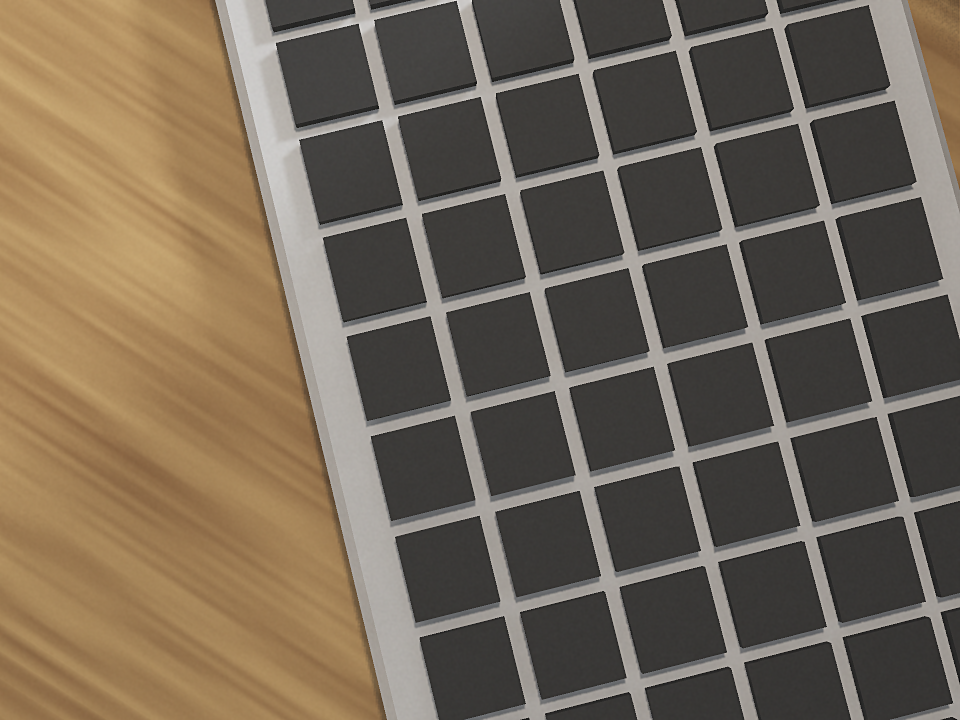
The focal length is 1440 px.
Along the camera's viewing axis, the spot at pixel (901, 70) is 28 cm out.
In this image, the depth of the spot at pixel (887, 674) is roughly 26 cm.
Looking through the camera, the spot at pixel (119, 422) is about 28 cm away.
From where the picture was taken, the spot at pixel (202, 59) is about 29 cm away.
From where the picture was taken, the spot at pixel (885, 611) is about 26 cm away.
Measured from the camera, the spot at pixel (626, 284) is 27 cm away.
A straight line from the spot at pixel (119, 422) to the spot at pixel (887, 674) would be 15 cm long.
